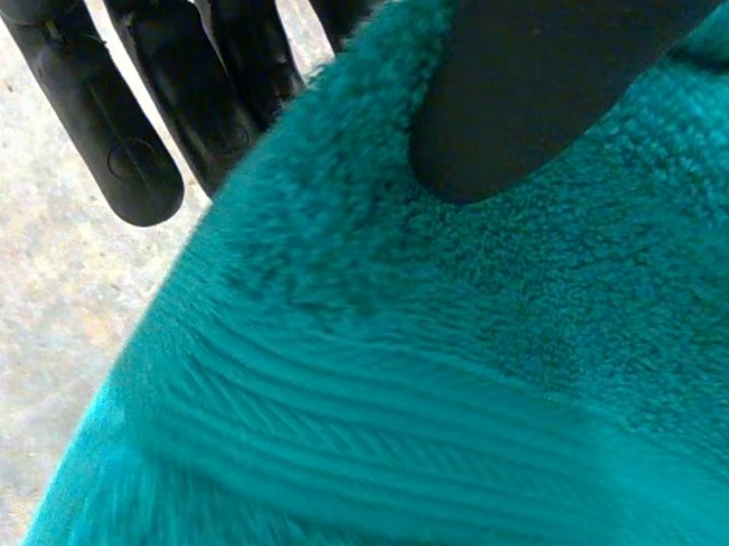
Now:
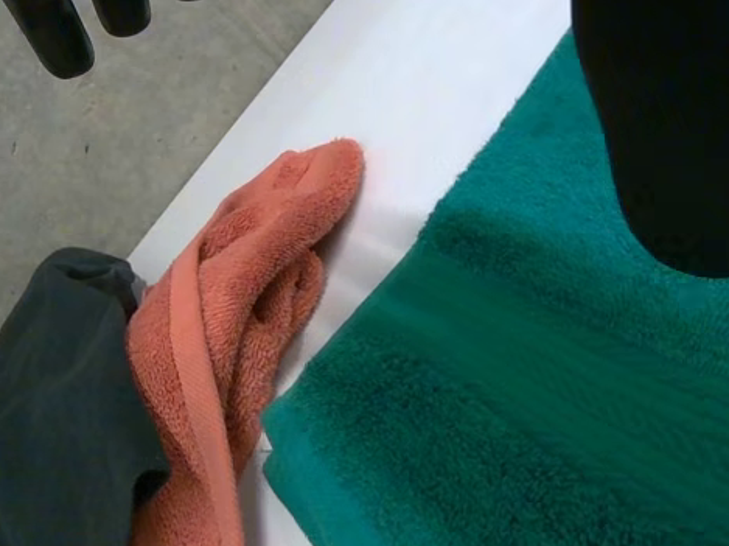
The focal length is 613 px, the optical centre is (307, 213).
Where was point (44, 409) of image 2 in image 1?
out of view
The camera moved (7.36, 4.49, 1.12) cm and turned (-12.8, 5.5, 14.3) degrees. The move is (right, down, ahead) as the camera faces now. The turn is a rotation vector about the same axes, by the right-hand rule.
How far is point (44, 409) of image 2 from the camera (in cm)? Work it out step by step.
Same point in image 1: out of view, so can't triangulate
Estimated depth ≈ 28.7 cm
